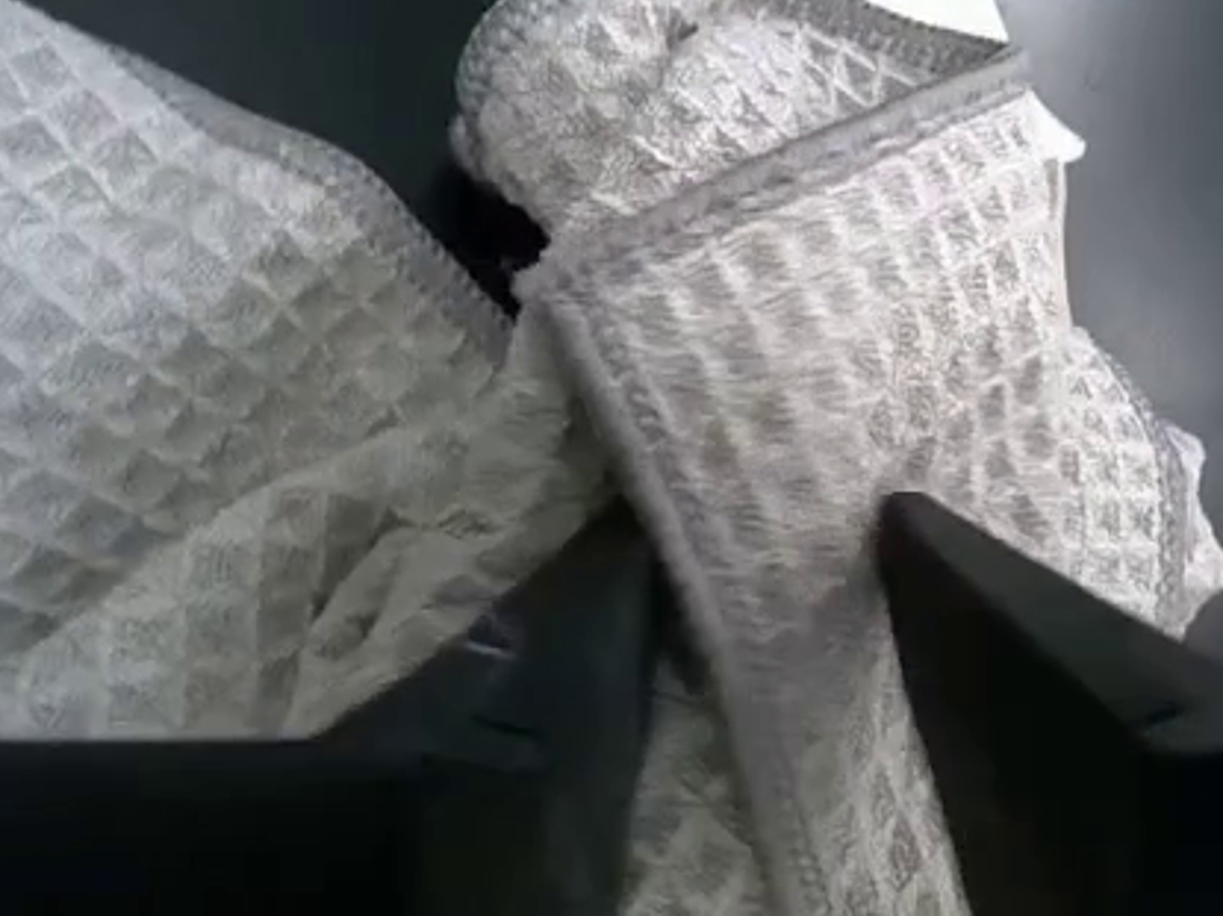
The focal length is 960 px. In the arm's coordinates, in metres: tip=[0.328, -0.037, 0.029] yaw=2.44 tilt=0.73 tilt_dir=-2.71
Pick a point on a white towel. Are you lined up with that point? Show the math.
White towel: pixel (764, 298)
Going straight down, the gripper lands at: (791, 539)
Gap right in the picture ~ -0.009 m
Gap up in the picture ~ 0.022 m
Picture right, in the arm's axes = (cos(yaw), sin(yaw)) = (cos(2.44), sin(2.44)) = (-0.764, 0.645)
Picture up, in the arm's axes = (-sin(yaw), cos(yaw)) = (-0.645, -0.764)
Move = gap right * picture right + gap up * picture up = -0.009 * (-0.764, 0.645) + 0.022 * (-0.645, -0.764) = (-0.007, -0.023) m
Goal = tip + move = (0.328, -0.037) + (-0.007, -0.023) = (0.321, -0.060) m
Distance to move = sqrt((-0.007)**2 + (-0.023)**2) = 0.024 m
Lined up (within 0.02 m)? 0.024 >= 0.02, so no
